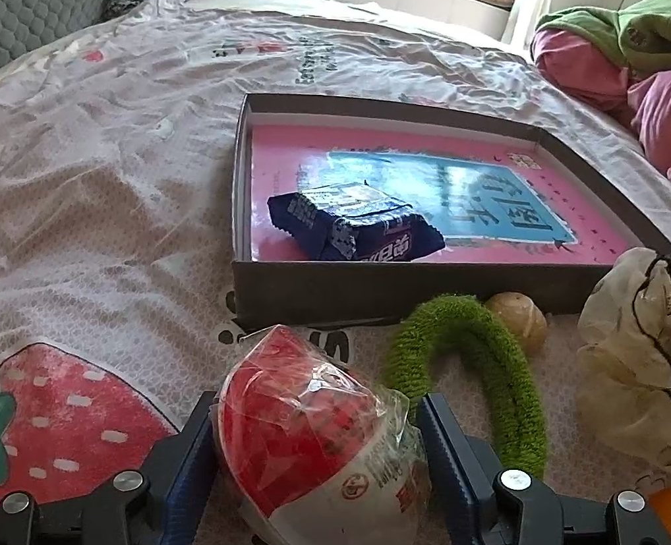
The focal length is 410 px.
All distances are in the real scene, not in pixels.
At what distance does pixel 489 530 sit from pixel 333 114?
0.337 m

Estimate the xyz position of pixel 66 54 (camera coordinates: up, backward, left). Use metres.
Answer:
(0.344, -0.460, 0.408)

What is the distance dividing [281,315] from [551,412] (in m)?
0.124

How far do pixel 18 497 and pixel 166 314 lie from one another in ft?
0.359

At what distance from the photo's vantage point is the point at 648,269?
0.127 m

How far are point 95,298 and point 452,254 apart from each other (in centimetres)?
18.7

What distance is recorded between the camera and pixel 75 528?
0.186 feet

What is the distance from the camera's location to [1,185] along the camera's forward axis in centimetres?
20.8

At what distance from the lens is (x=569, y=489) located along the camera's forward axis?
126 millimetres

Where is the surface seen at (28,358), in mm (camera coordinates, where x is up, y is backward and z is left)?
(-31, -121, 118)

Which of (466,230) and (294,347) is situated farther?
(466,230)

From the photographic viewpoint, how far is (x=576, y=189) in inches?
12.99

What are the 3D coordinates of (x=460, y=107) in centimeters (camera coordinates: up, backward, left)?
(21.5, -48.1, -16.2)

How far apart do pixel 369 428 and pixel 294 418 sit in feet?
0.060

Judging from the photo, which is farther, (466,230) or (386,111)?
(386,111)

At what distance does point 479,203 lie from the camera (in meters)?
0.275

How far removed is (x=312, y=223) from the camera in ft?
0.630

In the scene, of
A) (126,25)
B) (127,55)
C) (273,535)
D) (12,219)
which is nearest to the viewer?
(273,535)

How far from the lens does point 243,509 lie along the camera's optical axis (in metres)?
0.084

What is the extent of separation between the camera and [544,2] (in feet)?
7.118

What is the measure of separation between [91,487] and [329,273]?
116mm

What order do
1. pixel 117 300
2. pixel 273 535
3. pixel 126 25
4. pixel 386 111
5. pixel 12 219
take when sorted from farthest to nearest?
pixel 126 25 > pixel 386 111 > pixel 12 219 > pixel 117 300 > pixel 273 535
